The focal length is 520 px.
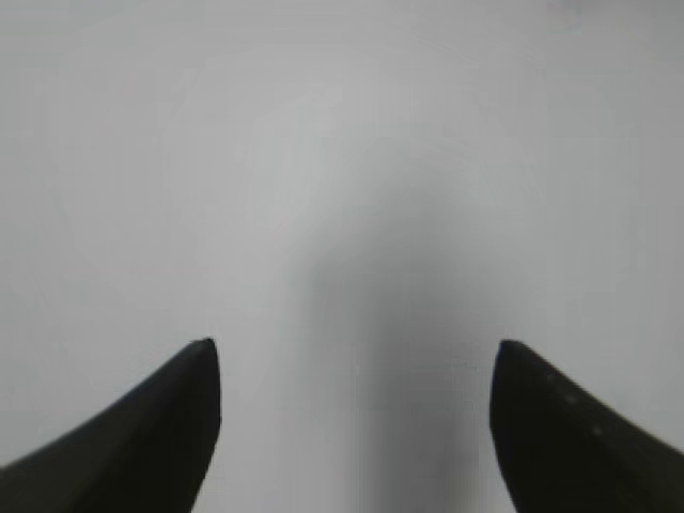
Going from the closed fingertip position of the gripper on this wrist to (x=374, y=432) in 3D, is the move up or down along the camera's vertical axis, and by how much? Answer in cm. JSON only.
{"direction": "down", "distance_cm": 9.4}

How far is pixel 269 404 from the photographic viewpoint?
13.35 inches

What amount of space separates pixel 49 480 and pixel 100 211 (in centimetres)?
28.7

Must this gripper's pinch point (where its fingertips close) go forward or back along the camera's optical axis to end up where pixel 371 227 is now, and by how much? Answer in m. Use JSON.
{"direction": "forward", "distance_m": 0.213}

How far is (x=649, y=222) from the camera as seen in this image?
340 mm

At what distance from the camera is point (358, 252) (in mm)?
334

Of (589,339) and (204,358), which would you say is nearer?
(204,358)

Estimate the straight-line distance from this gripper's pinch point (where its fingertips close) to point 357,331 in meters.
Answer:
0.219

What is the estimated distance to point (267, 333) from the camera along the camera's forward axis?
0.336 meters

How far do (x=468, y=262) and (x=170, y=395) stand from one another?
10.60 inches

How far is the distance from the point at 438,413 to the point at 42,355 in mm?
254

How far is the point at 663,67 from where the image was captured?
0.332 meters

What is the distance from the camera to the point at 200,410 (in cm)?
10.7

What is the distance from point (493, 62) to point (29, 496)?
0.326 m

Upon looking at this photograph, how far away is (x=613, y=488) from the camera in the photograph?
0.225ft

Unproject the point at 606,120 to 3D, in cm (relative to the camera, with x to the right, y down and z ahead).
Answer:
(16.5, -7.4, 33.2)

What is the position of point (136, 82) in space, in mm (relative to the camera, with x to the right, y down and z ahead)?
(-126, -96, 324)

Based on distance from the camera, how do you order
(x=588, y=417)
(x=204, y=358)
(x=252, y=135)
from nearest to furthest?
(x=588, y=417) → (x=204, y=358) → (x=252, y=135)

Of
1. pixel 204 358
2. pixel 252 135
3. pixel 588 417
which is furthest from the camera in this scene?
pixel 252 135

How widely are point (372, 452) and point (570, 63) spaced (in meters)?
0.276

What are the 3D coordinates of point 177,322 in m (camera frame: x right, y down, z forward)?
(-0.104, 0.053, 0.333)

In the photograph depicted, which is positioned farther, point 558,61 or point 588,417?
point 558,61

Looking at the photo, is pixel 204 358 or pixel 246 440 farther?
pixel 246 440

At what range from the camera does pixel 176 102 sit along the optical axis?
0.325 metres

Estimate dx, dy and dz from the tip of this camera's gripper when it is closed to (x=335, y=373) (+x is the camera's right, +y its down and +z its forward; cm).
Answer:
(-0.7, 5.5, 21.9)

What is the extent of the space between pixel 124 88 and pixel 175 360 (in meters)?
0.267

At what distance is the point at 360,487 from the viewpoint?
34.5 cm
